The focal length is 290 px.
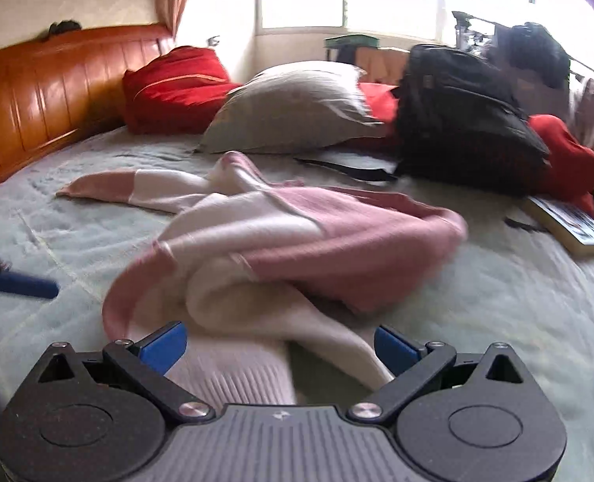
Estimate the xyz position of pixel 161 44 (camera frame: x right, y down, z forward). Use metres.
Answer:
(-0.739, -1.131, 1.251)

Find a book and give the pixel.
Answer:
(566,224)

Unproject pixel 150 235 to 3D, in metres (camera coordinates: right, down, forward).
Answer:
(-0.192, -0.010, 0.350)

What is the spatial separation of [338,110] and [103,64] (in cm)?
118.8

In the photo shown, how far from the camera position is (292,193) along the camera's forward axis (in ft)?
0.816

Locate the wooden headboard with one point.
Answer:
(36,98)

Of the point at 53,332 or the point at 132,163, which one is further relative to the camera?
the point at 132,163

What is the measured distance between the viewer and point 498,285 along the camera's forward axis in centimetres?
28.1

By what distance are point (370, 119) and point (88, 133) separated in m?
1.186

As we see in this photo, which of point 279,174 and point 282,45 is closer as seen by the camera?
point 279,174

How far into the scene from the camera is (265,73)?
0.860 meters

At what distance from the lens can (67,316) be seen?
0.723ft

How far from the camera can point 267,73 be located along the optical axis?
2.724 feet

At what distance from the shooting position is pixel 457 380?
7.9 centimetres

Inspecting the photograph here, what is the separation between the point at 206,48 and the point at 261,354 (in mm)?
1397

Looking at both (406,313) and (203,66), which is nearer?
(406,313)

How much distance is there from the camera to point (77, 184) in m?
0.453

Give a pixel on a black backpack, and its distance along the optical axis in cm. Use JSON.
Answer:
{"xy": [464, 118], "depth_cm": 43.9}

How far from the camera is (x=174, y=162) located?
616mm

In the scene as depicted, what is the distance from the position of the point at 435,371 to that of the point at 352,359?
0.127 meters

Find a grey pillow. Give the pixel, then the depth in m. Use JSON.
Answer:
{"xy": [291, 106], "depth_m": 0.634}
